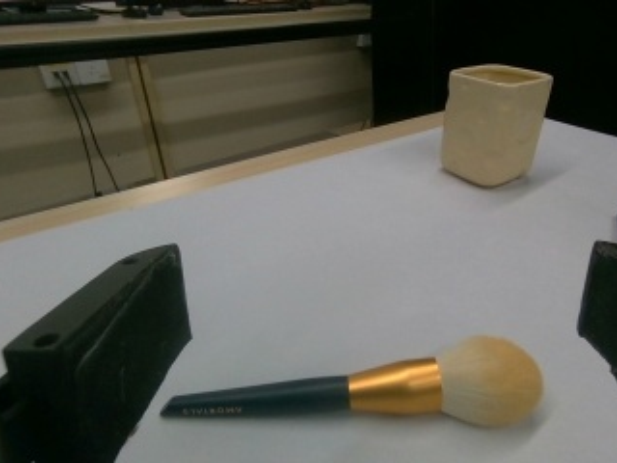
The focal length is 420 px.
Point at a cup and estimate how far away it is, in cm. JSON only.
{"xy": [498, 93], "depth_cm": 38.7}
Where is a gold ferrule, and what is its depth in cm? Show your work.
Pixel: (396, 388)
Endpoints: (349, 386), (440, 386)
Apparent span = 440 - 349 = 91 px
Physical span ≈ 4.5 cm
Distance from the camera = focal length * physical span / apparent span = 420 * 4.5 / 91 = 20.8 cm
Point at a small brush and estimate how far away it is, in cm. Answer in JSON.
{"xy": [479, 384], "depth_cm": 19.8}
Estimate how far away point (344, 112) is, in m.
1.856
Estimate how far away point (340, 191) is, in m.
0.439
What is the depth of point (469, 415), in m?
0.204
